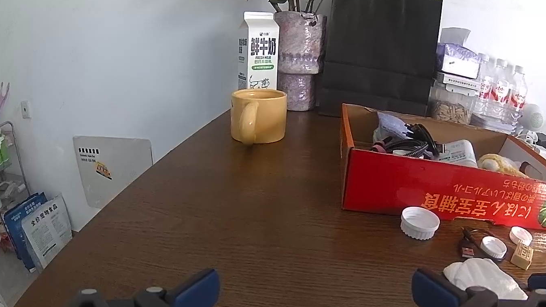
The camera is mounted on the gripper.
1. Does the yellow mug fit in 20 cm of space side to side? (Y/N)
Y.
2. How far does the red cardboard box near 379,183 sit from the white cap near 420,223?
The distance is about 5.8 cm.
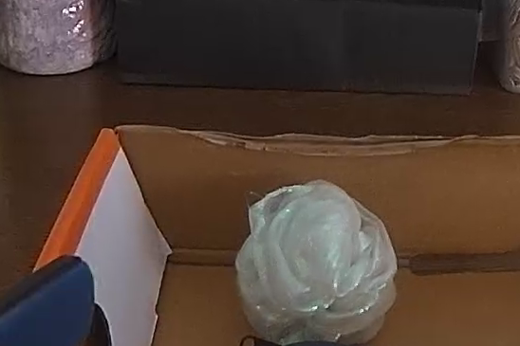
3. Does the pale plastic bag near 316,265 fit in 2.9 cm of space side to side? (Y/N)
N.
